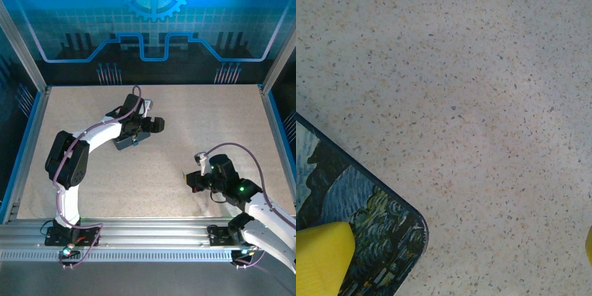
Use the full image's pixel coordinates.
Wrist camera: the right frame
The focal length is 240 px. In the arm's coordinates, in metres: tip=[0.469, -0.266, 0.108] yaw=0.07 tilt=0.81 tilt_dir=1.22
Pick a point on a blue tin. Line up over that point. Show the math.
Blue tin: at (336, 210)
Going straight down, the gripper lands at: (418, 222)
Offset right in the picture ~ -0.048 m
Offset up in the picture ~ 0.009 m
Picture right, in the arm's axes = (cos(yaw), sin(yaw)) = (cos(0.07), sin(0.07)) = (0.998, 0.070)
Picture up, in the arm's axes = (-sin(yaw), cos(yaw)) = (-0.070, 0.998)
Move = offset right * picture right + offset up * picture up = -0.048 * (0.998, 0.070) + 0.009 * (-0.070, 0.998) = (-0.049, 0.006) m
Goal = tip + move = (0.469, -0.266) + (-0.049, 0.006) = (0.420, -0.260) m
Length of the move = sqrt((-0.049)**2 + 0.006**2) = 0.049 m
Lined up to begin with (within 0.02 m)? 0.049 >= 0.02, so no
